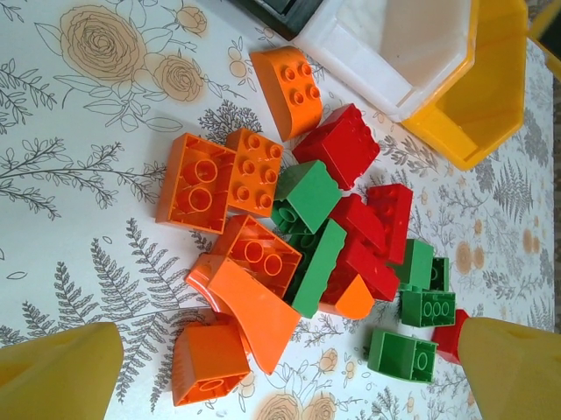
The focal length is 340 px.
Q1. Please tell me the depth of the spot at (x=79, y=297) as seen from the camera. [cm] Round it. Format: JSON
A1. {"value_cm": 16}

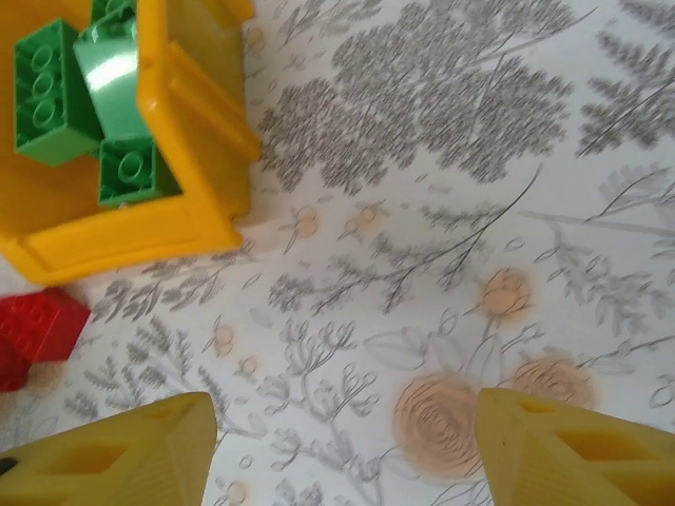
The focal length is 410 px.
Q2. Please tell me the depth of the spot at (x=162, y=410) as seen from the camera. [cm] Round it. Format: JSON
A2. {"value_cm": 8}

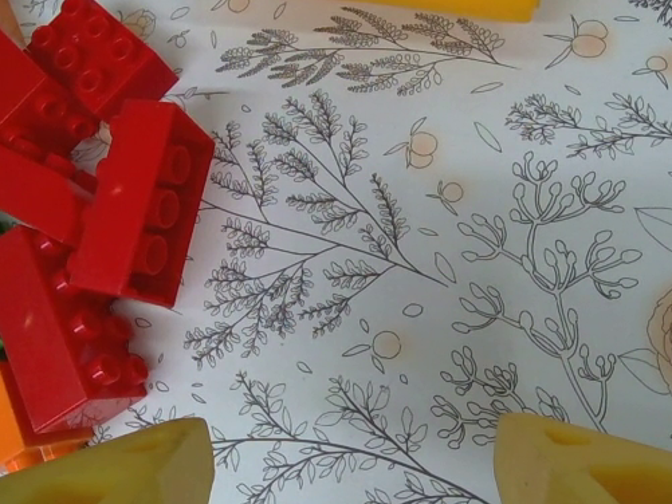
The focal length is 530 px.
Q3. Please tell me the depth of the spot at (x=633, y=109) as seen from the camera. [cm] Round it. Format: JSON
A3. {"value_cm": 17}

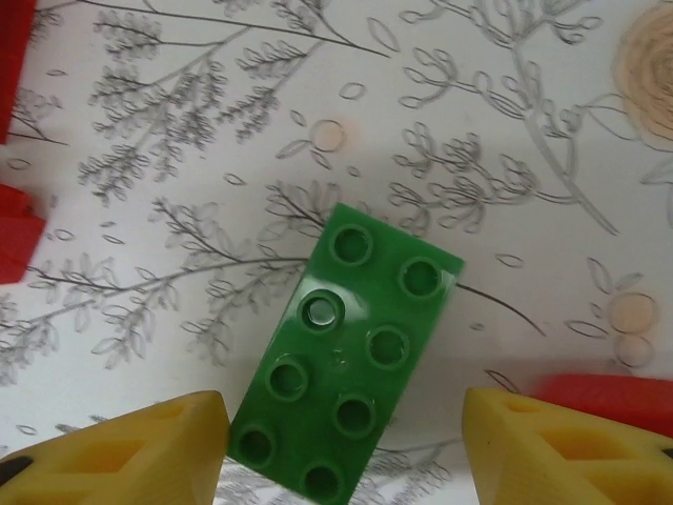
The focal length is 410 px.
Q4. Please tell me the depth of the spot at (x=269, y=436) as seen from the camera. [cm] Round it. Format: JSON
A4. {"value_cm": 9}

